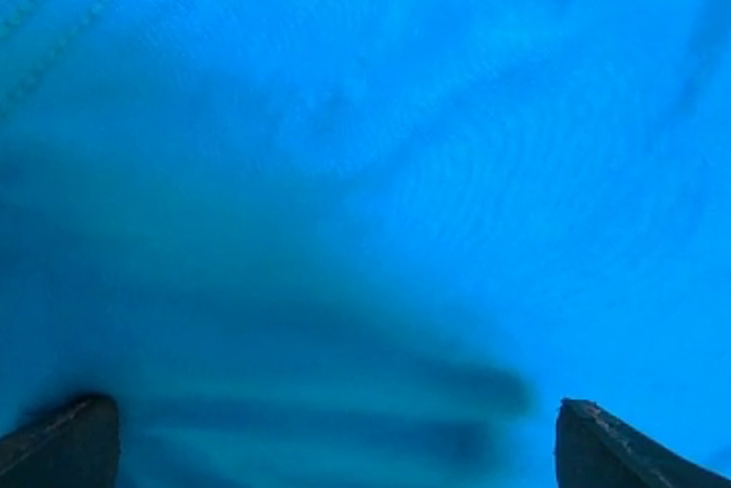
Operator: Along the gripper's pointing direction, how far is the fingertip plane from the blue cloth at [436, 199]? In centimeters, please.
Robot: 3.2 cm ahead.
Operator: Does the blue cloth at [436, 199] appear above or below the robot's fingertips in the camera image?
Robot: In the camera image, the blue cloth at [436, 199] is above the robot's fingertips.
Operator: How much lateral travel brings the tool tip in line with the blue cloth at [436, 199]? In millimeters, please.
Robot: 20 mm right or so.
